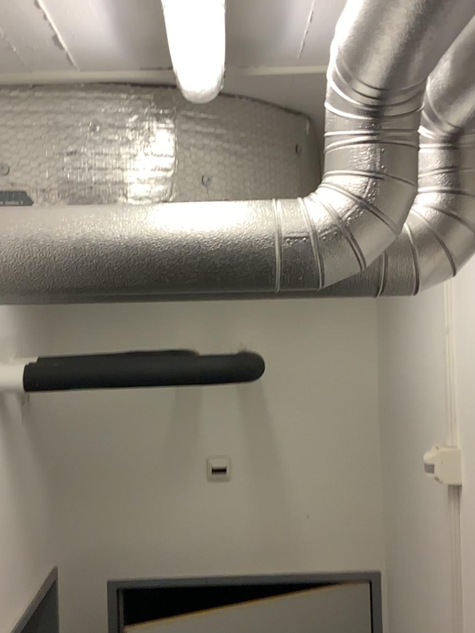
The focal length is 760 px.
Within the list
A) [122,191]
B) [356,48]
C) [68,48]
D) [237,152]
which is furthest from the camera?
[237,152]

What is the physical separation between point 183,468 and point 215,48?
158 centimetres

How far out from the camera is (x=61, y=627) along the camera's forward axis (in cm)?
268

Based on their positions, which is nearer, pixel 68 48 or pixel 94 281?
pixel 94 281

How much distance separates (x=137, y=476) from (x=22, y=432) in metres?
0.56

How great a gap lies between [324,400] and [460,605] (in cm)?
108

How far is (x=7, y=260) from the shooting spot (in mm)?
1148

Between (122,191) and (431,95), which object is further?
(122,191)

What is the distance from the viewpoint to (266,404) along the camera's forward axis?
2786 mm

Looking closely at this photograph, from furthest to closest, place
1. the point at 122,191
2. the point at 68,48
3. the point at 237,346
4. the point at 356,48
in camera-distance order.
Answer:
the point at 237,346 > the point at 122,191 > the point at 68,48 > the point at 356,48

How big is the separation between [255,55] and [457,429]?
3.20ft

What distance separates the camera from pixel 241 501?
2773 millimetres

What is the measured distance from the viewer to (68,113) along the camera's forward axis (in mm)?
1963

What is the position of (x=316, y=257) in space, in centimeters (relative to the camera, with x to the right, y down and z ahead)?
(12, -9, 117)

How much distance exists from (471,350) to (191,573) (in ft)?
5.11

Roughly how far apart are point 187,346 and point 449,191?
158 centimetres

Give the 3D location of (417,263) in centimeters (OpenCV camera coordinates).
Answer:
(31, -9, 134)

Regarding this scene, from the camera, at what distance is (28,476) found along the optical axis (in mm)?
2420

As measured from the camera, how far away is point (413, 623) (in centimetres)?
238

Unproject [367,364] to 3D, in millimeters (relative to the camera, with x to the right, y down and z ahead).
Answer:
(478, 178, 2819)

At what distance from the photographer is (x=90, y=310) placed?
274 cm

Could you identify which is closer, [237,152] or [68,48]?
[68,48]

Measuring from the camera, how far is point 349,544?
280cm
